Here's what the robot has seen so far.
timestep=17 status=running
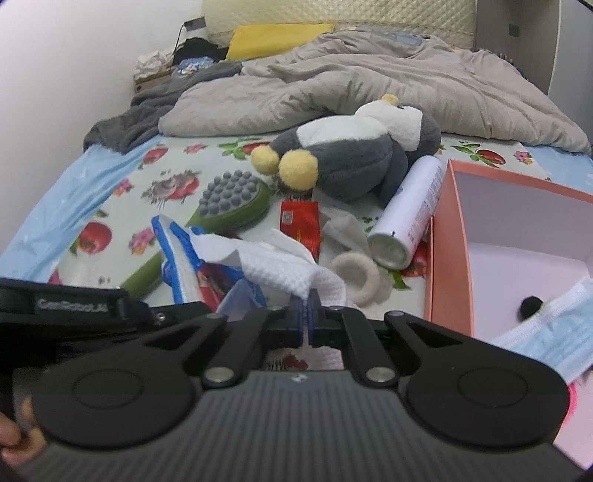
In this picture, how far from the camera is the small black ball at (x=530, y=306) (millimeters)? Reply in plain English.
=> The depth at the small black ball at (x=530, y=306) is 224 millimetres.
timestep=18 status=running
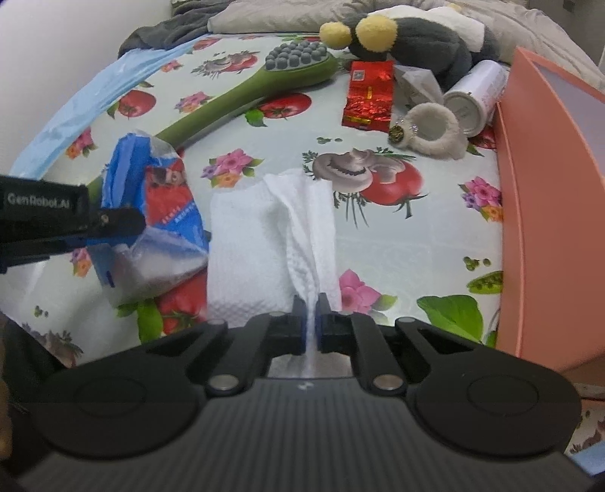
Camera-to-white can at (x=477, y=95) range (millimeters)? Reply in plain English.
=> In this image, the depth of the white can at (x=477, y=95) is roughly 242 millimetres.
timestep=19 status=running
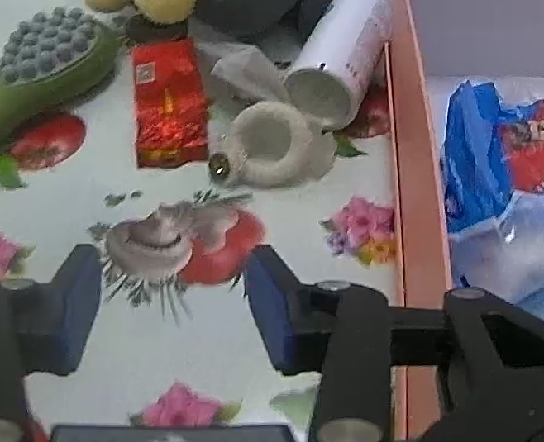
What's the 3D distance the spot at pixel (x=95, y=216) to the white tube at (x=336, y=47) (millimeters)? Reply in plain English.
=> The segment joining the spot at pixel (x=95, y=216) and the white tube at (x=336, y=47) has a length of 211 millimetres.
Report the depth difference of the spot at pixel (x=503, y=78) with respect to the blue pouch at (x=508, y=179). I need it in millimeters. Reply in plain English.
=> Along the optical axis, the spot at pixel (x=503, y=78) is offset behind the blue pouch at (x=508, y=179) by 157 millimetres.
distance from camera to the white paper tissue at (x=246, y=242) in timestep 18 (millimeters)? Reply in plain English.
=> Measured from the camera, the white paper tissue at (x=246, y=242) in timestep 18 is 174 millimetres away.
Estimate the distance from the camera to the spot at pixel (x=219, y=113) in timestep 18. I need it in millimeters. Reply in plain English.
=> The depth at the spot at pixel (x=219, y=113) in timestep 18 is 303 millimetres.
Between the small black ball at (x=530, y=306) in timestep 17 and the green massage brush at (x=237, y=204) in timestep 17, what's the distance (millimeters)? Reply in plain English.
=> In the real scene, the small black ball at (x=530, y=306) in timestep 17 and the green massage brush at (x=237, y=204) in timestep 17 are separated by 397 millimetres, point to point.
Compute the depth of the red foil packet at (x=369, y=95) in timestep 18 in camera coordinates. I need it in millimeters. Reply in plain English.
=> The range from the camera to the red foil packet at (x=369, y=95) in timestep 18 is 299 millimetres.
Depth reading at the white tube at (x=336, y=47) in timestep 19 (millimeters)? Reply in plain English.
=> The depth at the white tube at (x=336, y=47) in timestep 19 is 434 millimetres.
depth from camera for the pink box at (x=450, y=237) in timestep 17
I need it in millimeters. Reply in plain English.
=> Measured from the camera, the pink box at (x=450, y=237) in timestep 17 is 227 millimetres away.
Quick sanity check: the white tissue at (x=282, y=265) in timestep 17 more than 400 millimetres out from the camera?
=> Nope.
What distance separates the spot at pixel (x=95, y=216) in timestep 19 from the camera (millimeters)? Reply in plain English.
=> The spot at pixel (x=95, y=216) in timestep 19 is at a depth of 410 millimetres.
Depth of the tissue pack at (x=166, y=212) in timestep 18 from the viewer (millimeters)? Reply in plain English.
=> The estimated depth of the tissue pack at (x=166, y=212) in timestep 18 from the camera is 194 millimetres.
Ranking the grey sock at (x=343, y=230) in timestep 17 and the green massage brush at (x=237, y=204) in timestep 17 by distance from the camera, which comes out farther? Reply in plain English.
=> Measured from the camera, the farther of the grey sock at (x=343, y=230) in timestep 17 and the green massage brush at (x=237, y=204) in timestep 17 is the green massage brush.
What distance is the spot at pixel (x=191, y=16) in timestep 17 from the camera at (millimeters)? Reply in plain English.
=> From where the picture was taken, the spot at pixel (x=191, y=16) in timestep 17 is about 1428 millimetres away.
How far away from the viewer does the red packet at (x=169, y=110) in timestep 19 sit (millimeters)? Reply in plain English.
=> The red packet at (x=169, y=110) in timestep 19 is at a depth of 452 millimetres.
